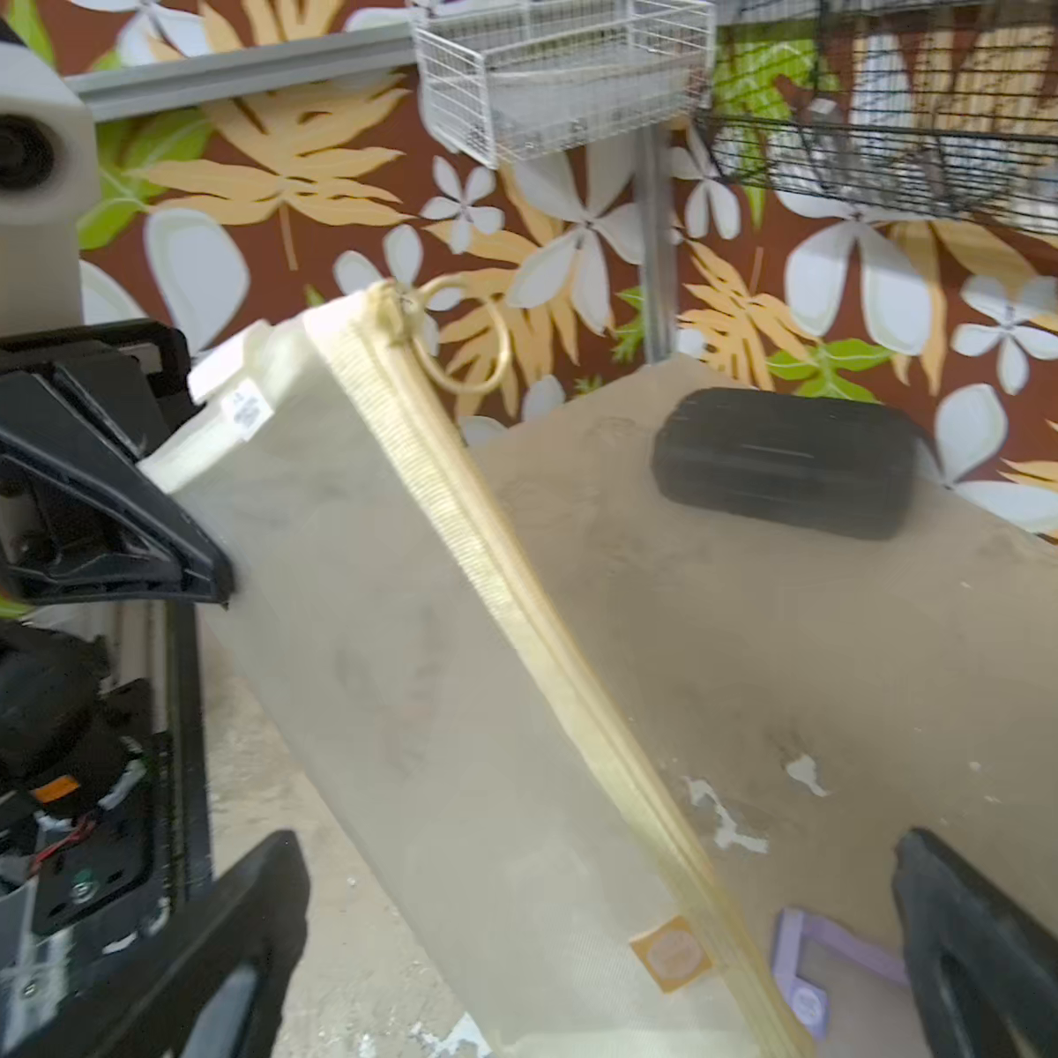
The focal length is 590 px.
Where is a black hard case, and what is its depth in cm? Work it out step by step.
Position in the image: (784, 463)
Endpoints: (657, 432), (920, 482)
Span in pixels = √((920 − 657)² + (482 − 432)²) = 268 px
Physical span ≈ 24.9 cm
Depth = focal length × physical span ÷ span in pixels = 590 × 24.9 ÷ 268 = 54.8 cm
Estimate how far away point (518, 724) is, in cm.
14.2
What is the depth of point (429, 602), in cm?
13.8
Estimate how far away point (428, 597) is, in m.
0.138
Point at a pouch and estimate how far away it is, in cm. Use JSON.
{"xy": [450, 659], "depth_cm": 14.4}
